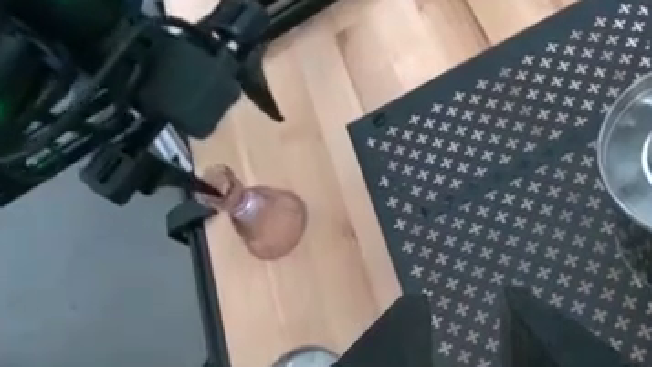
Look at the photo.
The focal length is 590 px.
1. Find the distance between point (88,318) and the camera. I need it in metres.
Roughly 1.858 m.
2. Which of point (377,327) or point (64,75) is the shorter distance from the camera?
Point (377,327).
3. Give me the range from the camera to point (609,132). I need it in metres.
Roughly 0.225 m.
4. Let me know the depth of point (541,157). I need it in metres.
Roughly 0.325 m.
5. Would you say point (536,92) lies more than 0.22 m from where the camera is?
Yes.
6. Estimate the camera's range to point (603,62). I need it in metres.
Roughly 0.330 m.
